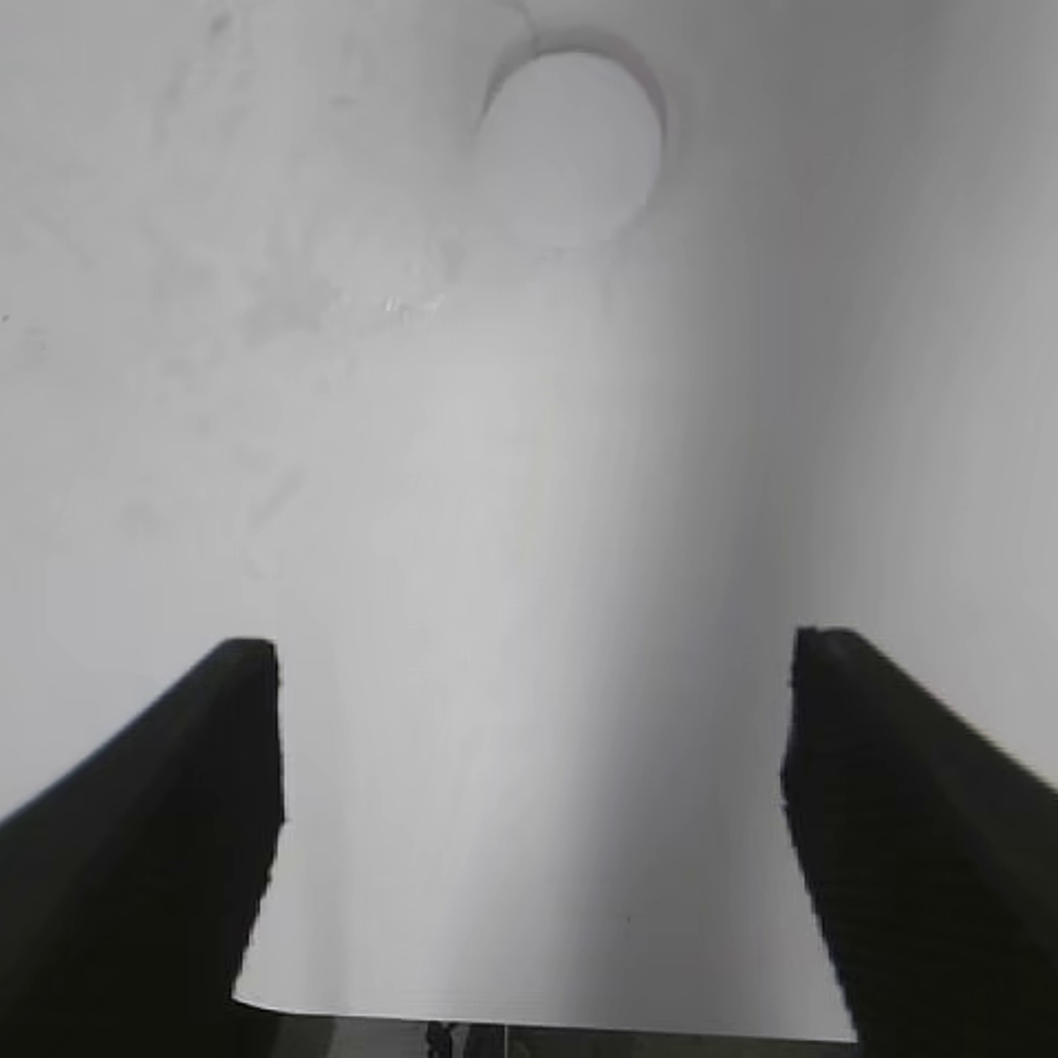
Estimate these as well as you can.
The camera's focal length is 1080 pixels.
If I'm looking through this camera, how far away is the cap in inches?
Answer:
9 inches
